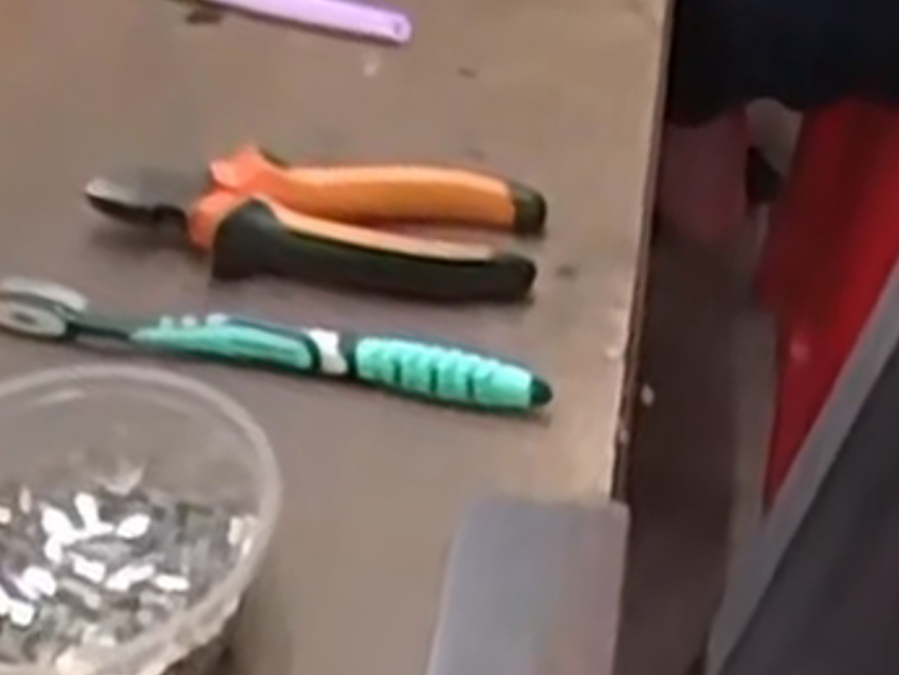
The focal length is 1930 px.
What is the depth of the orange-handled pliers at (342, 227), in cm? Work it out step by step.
Edges: (84, 187), (539, 233)
Actual size across the view ≈ 15.6 cm
Apparent size = √((539 − 84)² + (233 − 187)²) = 457 px
Depth = focal length × actual size ÷ apparent size = 1930 × 15.6 ÷ 457 = 65.9 cm
